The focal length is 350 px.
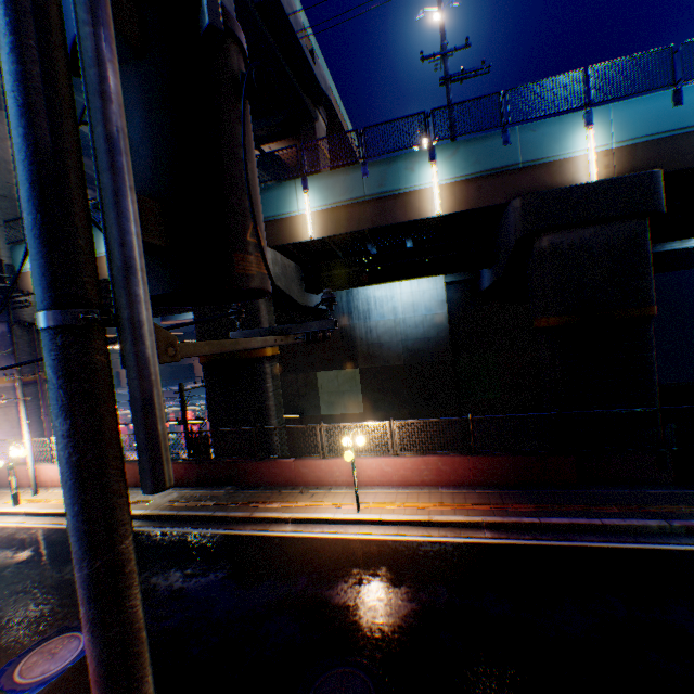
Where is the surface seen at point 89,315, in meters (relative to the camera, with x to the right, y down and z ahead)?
(-0.96, -0.12, 1.29)

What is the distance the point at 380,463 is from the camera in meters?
11.8

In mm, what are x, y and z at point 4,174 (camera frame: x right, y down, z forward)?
(-18009, -9104, 18266)

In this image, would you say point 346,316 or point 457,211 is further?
point 346,316

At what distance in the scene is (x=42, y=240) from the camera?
4.12 feet

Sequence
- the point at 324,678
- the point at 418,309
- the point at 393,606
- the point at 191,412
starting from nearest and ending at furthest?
the point at 324,678 → the point at 393,606 → the point at 418,309 → the point at 191,412

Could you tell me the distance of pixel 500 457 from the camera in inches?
426

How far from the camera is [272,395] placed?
14844mm

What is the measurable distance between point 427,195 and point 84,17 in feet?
43.2

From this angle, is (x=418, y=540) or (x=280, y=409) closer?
(x=418, y=540)

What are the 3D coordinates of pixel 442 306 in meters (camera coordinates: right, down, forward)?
(5.99, -2.54, 21.67)

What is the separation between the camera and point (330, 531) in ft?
32.2

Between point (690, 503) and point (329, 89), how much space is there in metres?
33.4

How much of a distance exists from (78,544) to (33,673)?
28.3ft

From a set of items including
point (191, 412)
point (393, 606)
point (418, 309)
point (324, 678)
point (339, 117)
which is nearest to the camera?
point (324, 678)

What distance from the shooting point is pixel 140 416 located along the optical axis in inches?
56.1

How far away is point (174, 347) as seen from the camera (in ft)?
5.95

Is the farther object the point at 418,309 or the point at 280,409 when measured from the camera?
the point at 418,309

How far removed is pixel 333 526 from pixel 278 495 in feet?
9.43

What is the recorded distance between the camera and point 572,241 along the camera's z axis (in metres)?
11.4

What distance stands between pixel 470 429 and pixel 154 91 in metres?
11.3

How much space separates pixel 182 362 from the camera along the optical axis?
6488cm

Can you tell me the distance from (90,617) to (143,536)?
11890 millimetres
